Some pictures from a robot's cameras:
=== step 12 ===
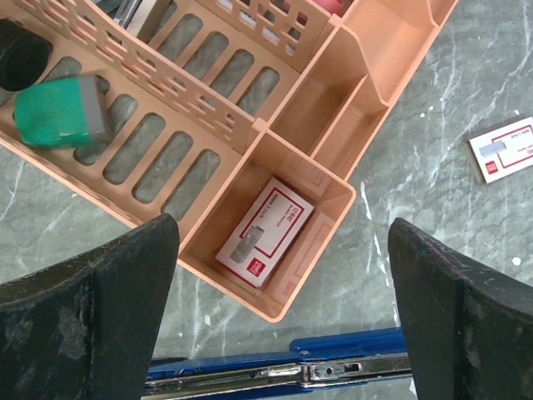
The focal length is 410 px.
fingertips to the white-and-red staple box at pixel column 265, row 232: 0.137 metres
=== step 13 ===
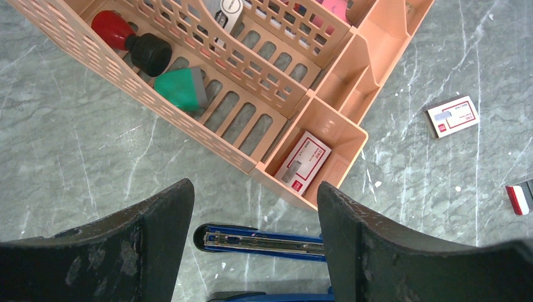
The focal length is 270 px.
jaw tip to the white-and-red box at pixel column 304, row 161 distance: 0.164 metres
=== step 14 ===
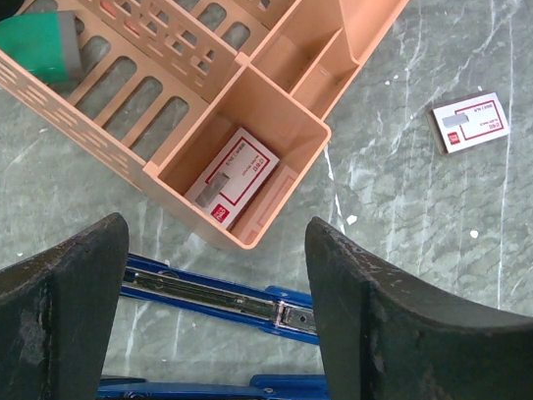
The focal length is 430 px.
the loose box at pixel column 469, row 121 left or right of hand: Right
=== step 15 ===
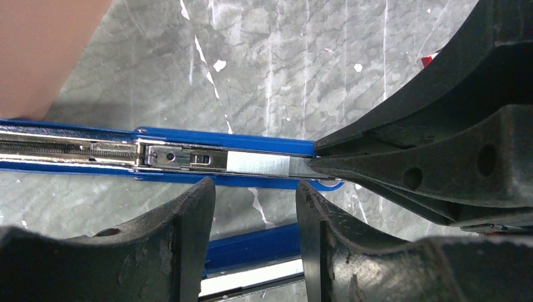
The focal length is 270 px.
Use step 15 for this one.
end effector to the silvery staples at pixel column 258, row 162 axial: 0.016 metres
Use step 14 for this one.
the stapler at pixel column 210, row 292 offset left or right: 0.009 metres left
